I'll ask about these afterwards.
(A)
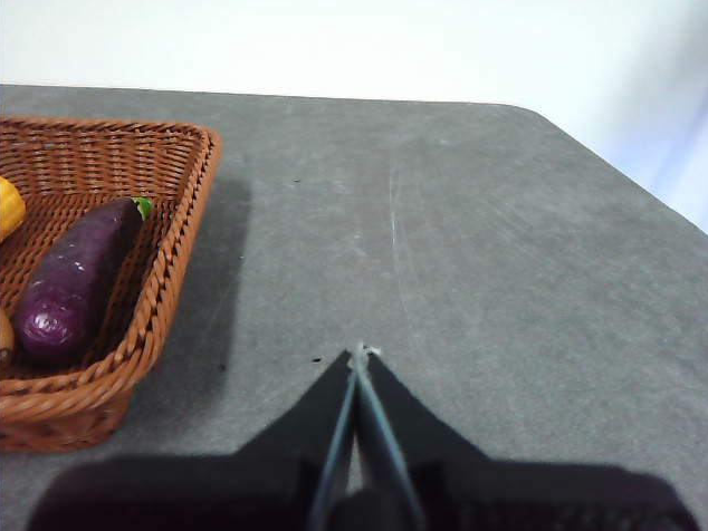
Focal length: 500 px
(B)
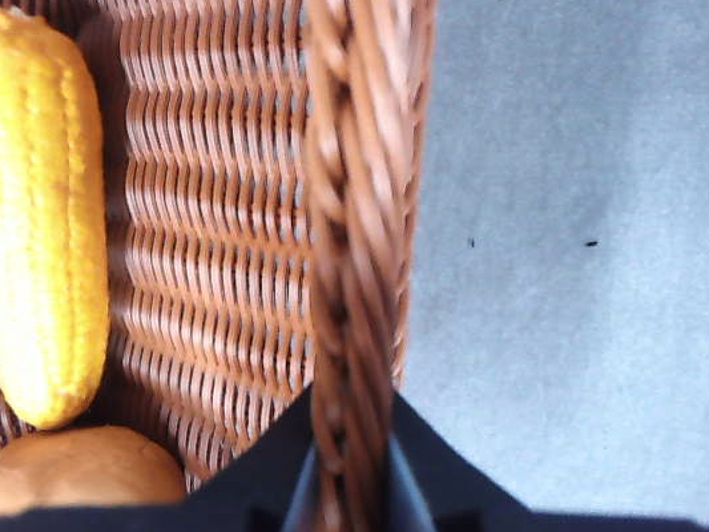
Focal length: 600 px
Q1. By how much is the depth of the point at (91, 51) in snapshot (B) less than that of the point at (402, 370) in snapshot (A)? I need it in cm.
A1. 8.1 centimetres

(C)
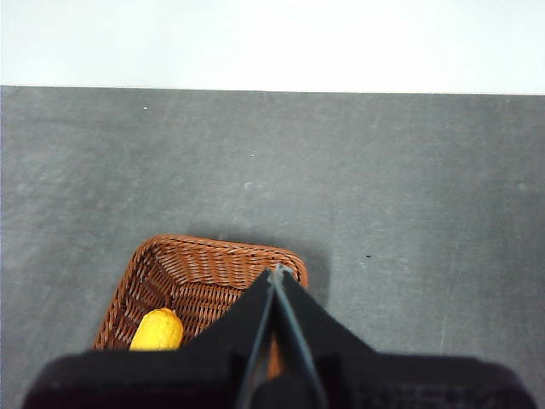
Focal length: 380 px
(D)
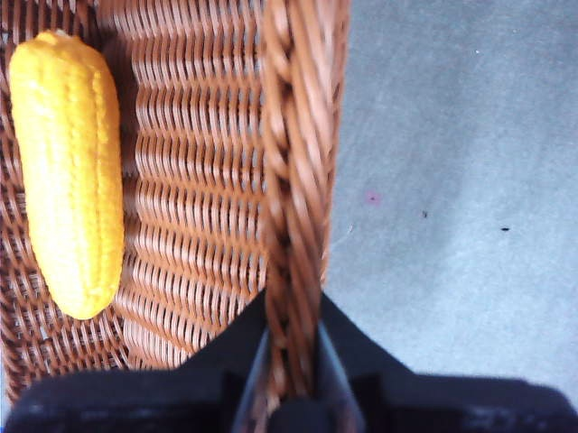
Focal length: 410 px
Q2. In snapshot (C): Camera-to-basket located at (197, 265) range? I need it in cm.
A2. 43.4 centimetres

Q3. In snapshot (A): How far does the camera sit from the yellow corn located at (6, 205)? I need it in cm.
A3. 31.8 centimetres

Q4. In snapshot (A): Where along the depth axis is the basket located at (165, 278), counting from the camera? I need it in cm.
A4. 24.1 centimetres

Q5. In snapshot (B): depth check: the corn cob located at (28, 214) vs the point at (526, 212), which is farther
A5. the point at (526, 212)

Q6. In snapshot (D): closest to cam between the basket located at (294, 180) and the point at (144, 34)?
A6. the basket located at (294, 180)

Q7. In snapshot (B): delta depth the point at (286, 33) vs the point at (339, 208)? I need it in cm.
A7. 7.1 centimetres

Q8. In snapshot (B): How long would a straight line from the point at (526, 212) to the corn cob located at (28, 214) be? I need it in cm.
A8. 20.7 centimetres

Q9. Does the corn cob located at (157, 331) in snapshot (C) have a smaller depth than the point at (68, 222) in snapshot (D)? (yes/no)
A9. no

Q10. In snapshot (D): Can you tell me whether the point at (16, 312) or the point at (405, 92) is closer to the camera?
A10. the point at (16, 312)

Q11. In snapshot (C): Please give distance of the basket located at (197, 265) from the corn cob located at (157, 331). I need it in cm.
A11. 8.3 centimetres

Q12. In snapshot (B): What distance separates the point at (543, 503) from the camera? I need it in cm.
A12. 29.5 centimetres

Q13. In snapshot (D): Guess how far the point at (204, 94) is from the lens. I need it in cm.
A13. 17.5 centimetres

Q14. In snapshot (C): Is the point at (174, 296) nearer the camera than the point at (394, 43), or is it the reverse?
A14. the point at (174, 296)

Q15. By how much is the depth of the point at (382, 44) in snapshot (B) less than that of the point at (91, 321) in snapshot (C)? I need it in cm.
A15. 36.1 centimetres

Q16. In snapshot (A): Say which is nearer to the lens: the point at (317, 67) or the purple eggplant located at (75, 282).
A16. the purple eggplant located at (75, 282)

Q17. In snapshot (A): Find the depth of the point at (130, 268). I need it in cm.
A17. 34.1 centimetres

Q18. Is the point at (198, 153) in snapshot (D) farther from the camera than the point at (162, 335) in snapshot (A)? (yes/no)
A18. no

